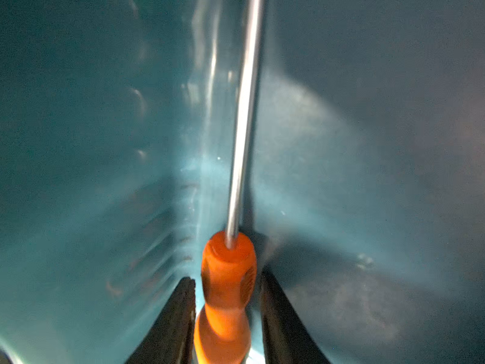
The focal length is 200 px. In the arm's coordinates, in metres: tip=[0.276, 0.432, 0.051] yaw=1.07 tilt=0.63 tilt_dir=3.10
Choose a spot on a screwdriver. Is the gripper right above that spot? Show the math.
Screwdriver: pixel (237, 176)
Going straight down, the gripper lands at: (227, 292)
Error right in the image ~ 0.011 m
Error up in the image ~ 0.049 m
Image right, in the arm's axes = (cos(yaw), sin(yaw)) = (cos(1.07), sin(1.07)) = (0.480, 0.877)
Image up, in the arm's axes = (-sin(yaw), cos(yaw)) = (-0.877, 0.480)
Move = error right * image right + error up * image up = 0.011 * (0.480, 0.877) + 0.049 * (-0.877, 0.480) = (-0.038, 0.033) m
Target = tip + move = (0.276, 0.432) + (-0.038, 0.033) = (0.238, 0.465) m
Distance to move = sqrt((-0.038)**2 + 0.033**2) = 0.050 m
Lined up (within 0.02 m)? 0.050 >= 0.02, so no
